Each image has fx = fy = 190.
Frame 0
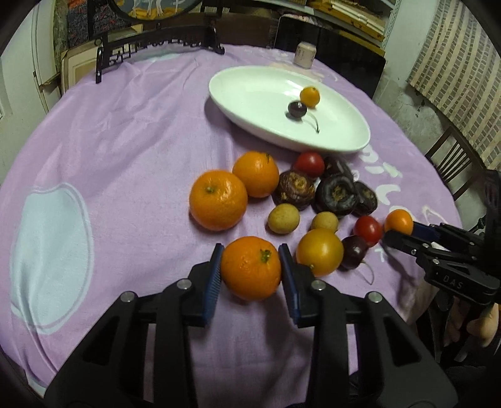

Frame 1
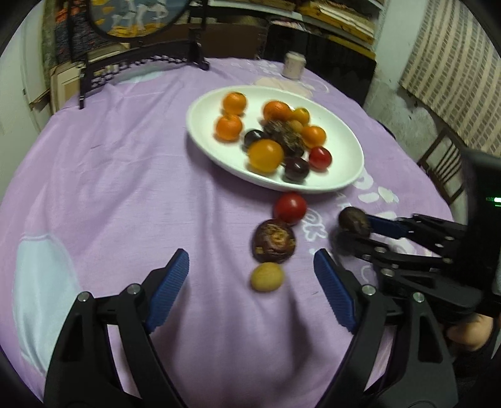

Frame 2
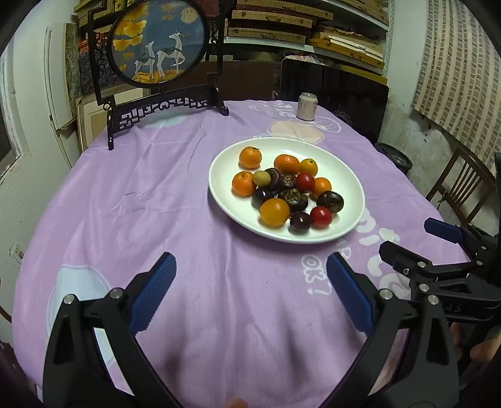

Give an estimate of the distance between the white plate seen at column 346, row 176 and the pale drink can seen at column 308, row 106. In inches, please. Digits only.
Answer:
13.7
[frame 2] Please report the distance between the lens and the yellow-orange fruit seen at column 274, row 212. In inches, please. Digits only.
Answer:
9.4
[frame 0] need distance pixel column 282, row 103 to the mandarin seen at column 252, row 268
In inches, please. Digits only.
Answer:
10.8
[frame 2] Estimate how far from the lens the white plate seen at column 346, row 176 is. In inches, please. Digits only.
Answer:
12.8
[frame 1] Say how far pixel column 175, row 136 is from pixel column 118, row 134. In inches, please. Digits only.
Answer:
3.7
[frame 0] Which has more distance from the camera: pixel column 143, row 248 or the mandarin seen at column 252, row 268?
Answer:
pixel column 143, row 248
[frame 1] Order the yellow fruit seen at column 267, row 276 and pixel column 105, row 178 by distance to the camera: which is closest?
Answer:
yellow fruit seen at column 267, row 276
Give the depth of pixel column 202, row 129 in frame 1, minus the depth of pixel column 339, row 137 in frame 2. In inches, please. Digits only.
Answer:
-10.5
